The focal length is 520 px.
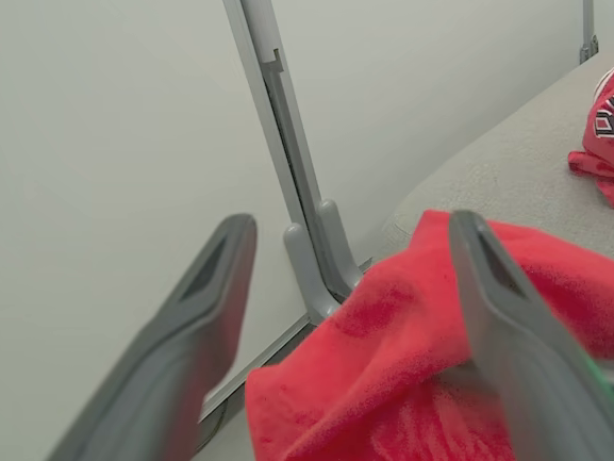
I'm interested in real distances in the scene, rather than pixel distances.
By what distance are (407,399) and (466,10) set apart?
1.034 meters

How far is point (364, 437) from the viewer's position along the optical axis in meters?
0.117

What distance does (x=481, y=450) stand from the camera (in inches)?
4.32

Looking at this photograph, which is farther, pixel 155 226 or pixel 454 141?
pixel 454 141

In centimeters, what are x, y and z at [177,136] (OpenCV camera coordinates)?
(-16.0, -11.8, 66.4)

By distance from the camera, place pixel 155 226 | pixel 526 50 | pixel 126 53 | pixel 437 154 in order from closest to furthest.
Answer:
pixel 126 53, pixel 155 226, pixel 437 154, pixel 526 50

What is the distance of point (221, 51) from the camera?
67.7 cm

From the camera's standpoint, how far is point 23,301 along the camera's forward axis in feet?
1.938

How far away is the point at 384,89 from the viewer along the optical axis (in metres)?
0.892

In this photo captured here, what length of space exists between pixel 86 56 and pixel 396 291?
55.8 cm

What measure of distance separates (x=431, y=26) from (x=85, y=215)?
67.9 centimetres

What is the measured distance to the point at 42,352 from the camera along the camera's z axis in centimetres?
61.5

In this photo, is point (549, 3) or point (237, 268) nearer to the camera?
point (237, 268)

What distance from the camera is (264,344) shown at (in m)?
0.839

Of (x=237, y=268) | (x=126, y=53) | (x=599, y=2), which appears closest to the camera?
(x=237, y=268)

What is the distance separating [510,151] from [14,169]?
535 millimetres

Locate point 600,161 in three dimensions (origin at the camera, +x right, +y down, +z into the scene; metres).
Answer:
(0.271, -0.063, 0.449)

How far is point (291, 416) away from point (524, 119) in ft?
2.105

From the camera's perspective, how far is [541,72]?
1.231 metres

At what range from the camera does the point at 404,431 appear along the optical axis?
11.5 centimetres

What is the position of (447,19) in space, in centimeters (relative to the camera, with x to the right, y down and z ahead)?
(27.0, -40.6, 95.0)

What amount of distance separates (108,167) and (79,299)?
0.155 meters

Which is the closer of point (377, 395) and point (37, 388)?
point (377, 395)
